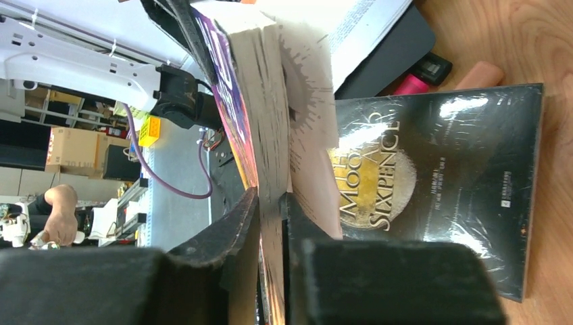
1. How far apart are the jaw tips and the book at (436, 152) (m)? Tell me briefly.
Right now, the book at (436, 152) is 0.161 metres from the gripper tips.
